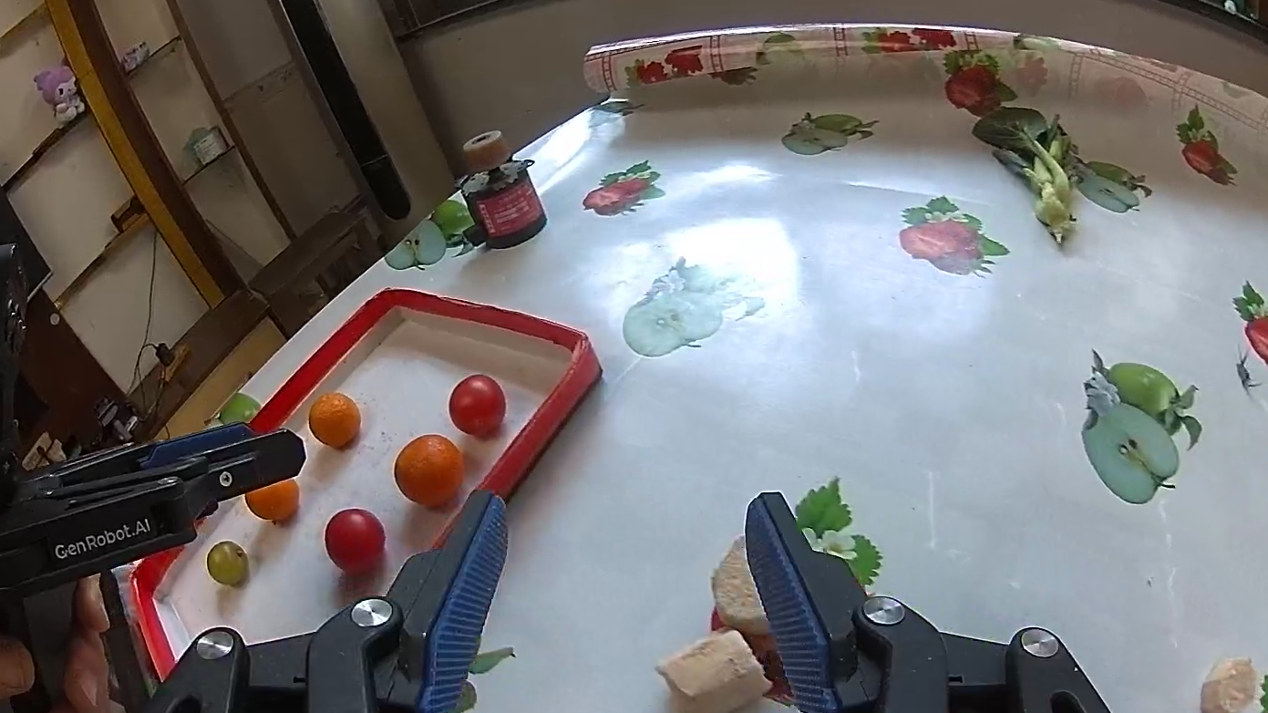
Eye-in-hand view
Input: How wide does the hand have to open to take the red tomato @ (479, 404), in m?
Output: approx. 0.031 meters
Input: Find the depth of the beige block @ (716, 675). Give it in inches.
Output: approx. 6.3 inches
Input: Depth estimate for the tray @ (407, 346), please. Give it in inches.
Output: approx. 15.2 inches
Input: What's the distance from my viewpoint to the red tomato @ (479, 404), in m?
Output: approx. 0.287 meters
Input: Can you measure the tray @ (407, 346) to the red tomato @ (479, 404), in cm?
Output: approx. 13.1 centimeters
